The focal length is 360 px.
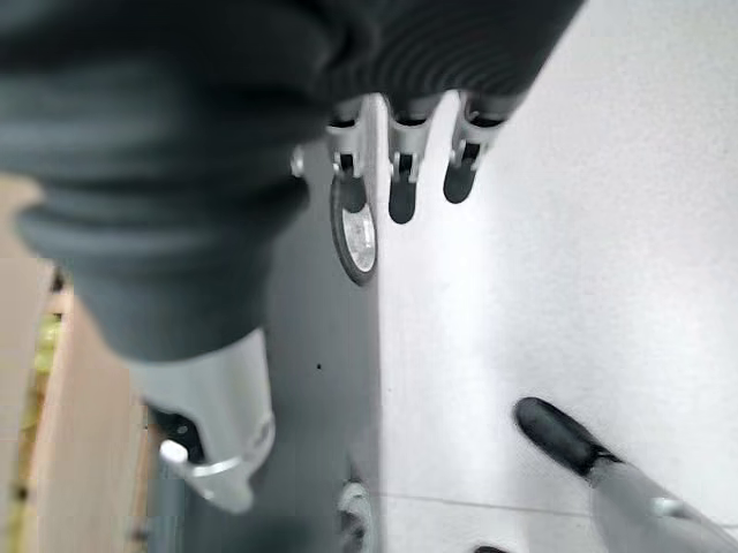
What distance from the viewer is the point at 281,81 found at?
6.0 centimetres

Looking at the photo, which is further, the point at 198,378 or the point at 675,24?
the point at 675,24

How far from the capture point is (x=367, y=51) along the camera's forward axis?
2.42 inches

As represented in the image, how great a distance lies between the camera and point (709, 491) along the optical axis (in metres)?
0.496

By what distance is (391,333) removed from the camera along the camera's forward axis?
73.3 cm

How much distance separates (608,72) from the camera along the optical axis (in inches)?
26.11

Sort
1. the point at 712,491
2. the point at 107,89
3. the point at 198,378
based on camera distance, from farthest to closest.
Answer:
the point at 712,491 > the point at 198,378 > the point at 107,89

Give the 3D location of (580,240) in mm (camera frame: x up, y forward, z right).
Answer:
(93, 626, 393)

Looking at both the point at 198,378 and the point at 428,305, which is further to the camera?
the point at 428,305

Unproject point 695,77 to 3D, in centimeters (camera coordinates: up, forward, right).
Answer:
(36.6, 60.2, 58.2)

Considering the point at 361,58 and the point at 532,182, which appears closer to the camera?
the point at 361,58

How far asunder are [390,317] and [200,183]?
684 mm

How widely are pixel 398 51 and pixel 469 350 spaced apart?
0.651m

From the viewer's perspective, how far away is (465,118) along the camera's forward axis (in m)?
0.122

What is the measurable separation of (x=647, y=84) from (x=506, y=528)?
78.9 cm

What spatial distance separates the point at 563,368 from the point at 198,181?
2.185ft

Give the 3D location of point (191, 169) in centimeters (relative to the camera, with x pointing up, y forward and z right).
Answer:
(2.2, 6.6, -2.9)

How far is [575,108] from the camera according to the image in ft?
2.207

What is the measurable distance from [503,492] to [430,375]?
0.217 m

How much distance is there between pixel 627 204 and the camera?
0.609m

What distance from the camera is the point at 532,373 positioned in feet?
2.017

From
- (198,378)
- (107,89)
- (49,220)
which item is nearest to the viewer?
(107,89)

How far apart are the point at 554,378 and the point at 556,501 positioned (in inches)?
7.39
